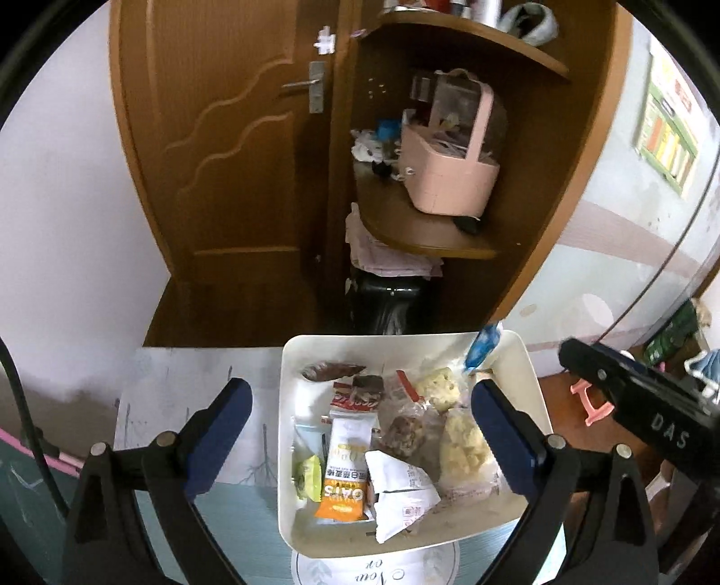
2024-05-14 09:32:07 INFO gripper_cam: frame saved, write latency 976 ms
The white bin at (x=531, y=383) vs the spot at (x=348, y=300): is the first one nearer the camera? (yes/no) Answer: Yes.
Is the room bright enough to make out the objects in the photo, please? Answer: Yes, it's well enough lit.
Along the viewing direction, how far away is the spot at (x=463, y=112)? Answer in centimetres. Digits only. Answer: 38.6
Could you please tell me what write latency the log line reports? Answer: The log line reports a write latency of 976 ms.
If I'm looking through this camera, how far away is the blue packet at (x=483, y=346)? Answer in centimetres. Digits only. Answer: 32.6
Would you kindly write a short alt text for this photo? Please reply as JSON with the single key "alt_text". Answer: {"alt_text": "A white bin of packaged snacks between two dark gripper fingers, with a wooden door and corner shelves behind."}
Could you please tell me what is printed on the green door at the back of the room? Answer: The door is brown, with no visible print.
